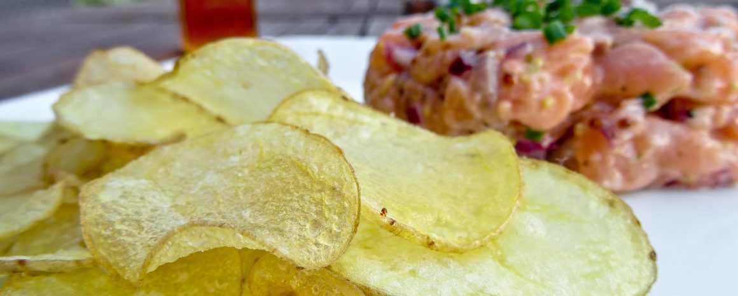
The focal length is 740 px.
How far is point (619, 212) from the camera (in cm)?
15.3
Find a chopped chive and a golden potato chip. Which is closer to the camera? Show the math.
Chopped chive: at (640, 18), depth ≈ 20.0 cm
Golden potato chip: at (224, 200), depth ≈ 13.4 cm
Compare the depths: 13.4 < 20.0
Answer: golden potato chip
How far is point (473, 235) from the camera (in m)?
0.136
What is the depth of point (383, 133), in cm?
16.6
